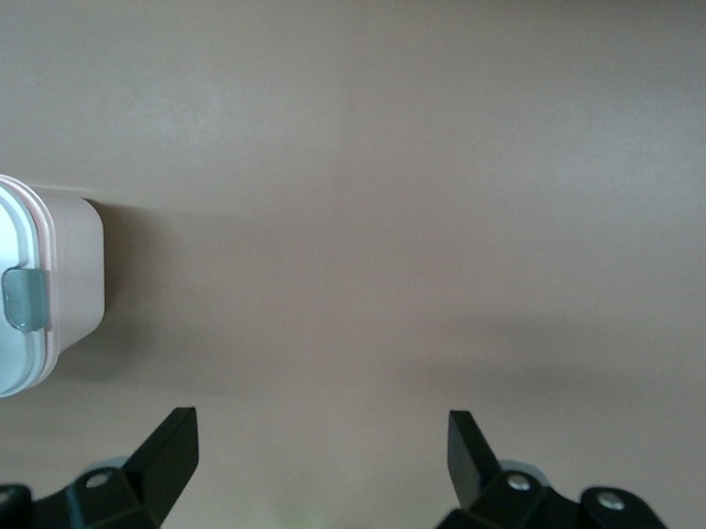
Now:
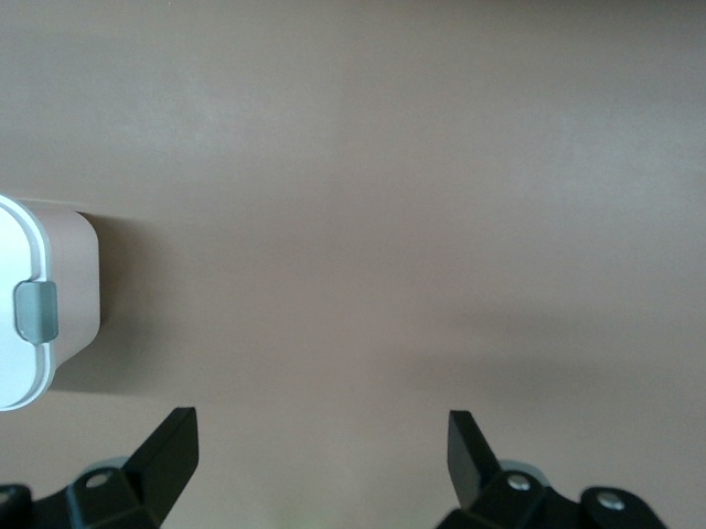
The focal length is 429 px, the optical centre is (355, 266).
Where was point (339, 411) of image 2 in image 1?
[343, 401]
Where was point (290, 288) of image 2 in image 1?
[295, 275]
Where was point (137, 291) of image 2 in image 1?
[141, 279]
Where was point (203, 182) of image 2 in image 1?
[207, 168]
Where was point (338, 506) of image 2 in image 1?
[342, 498]
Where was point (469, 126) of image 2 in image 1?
[475, 111]
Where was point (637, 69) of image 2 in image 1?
[646, 53]
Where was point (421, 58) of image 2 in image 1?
[427, 43]
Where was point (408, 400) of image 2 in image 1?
[414, 390]
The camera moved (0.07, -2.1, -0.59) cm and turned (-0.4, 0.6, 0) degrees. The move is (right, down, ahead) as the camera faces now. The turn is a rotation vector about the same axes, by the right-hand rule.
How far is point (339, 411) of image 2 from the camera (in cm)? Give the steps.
In image 1: (343, 401)
Lens distortion: small
With the camera's turn undone = (343, 401) rotated by (0.4, -0.6, 0) degrees = (339, 398)
Disparity in y = 398 - 411 = -13 px
Pixels from centre = 398 - 266 = 132 px
Depth = (focal length * move down - pixels from centre * move ahead) / disparity = (429 * (-2.1) - 132 * (-0.59)) / (-13) = (-900.9 - (-77.88)) / (-13) = -823.02 / (-13) = 63.3 cm
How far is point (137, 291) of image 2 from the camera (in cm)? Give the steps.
In image 1: (141, 279)
Lens distortion: small
With the camera's turn undone = (141, 279) rotated by (0.4, -0.6, 0) degrees = (135, 276)
Disparity in y = 276 - 291 = -15 px
Pixels from centre = 276 - 266 = 10 px
Depth = (focal length * move down - pixels from centre * move ahead) / disparity = (429 * (-2.1) - 10 * (-0.59)) / (-15) = (-900.9 - (-5.9)) / (-15) = -895 / (-15) = 59.7 cm
